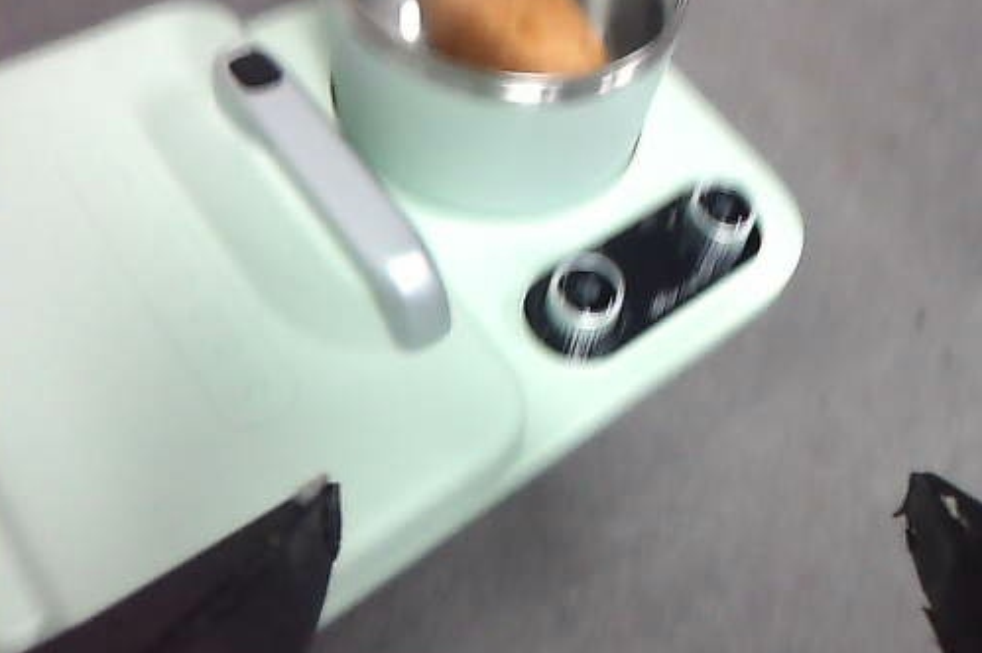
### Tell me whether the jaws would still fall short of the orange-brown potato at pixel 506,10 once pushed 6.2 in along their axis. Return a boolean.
true

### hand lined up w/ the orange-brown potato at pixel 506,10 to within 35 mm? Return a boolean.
false

